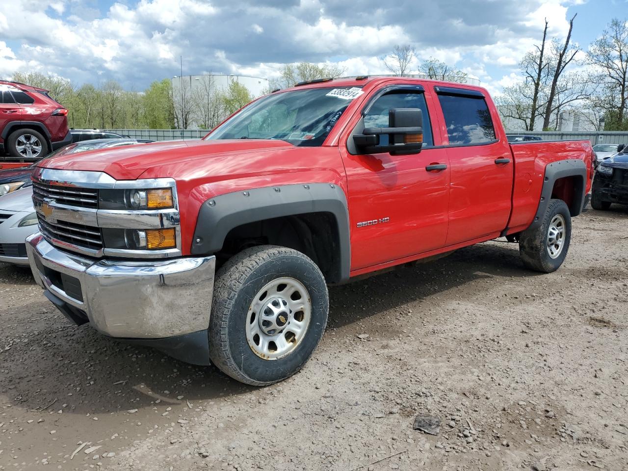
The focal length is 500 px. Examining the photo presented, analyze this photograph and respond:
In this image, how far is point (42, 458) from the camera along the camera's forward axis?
2.53 m

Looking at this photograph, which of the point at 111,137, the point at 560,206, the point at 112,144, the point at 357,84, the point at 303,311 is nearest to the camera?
the point at 303,311

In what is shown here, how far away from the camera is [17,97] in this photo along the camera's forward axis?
1091 cm

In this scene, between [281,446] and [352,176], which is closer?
[281,446]

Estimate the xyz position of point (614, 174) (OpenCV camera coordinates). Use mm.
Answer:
(6358, -1282, 10555)

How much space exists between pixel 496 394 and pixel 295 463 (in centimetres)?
138

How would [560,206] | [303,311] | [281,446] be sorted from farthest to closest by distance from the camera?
[560,206]
[303,311]
[281,446]

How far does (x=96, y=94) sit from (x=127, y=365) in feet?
199

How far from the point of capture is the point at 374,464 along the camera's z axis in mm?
2463

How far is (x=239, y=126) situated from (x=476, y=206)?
7.29ft

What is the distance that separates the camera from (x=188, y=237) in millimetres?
2715

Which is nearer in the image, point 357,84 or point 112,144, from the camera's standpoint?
point 357,84

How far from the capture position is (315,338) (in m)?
3.36

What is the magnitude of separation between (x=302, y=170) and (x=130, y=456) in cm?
189

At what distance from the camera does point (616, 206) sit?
12242 millimetres

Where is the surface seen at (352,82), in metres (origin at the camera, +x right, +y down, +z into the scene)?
(0.31, -1.23, 3.99)

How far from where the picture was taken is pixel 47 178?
311cm

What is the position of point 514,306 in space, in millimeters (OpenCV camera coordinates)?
(1897, 671, 4723)

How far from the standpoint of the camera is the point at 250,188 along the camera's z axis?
2936 mm

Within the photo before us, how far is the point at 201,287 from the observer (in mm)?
2764

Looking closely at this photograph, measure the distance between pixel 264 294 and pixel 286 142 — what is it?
3.66 ft

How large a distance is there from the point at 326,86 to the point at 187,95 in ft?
192
